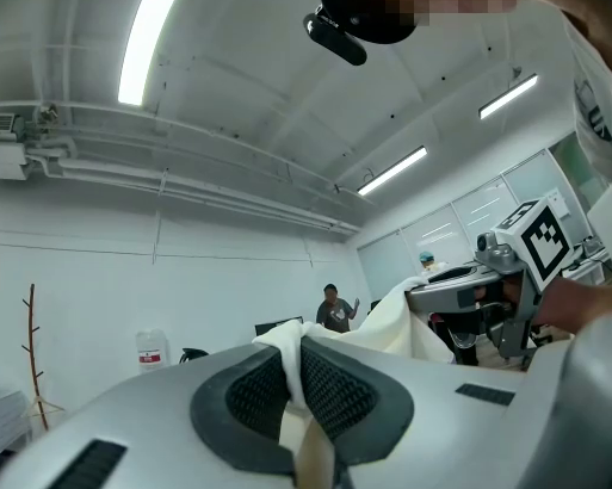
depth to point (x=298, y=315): 250.6 centimetres
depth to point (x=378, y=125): 264.8 centimetres
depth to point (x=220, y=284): 194.5 centimetres
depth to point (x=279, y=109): 206.1 centimetres
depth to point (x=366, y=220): 401.2 centimetres
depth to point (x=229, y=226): 237.7 centimetres
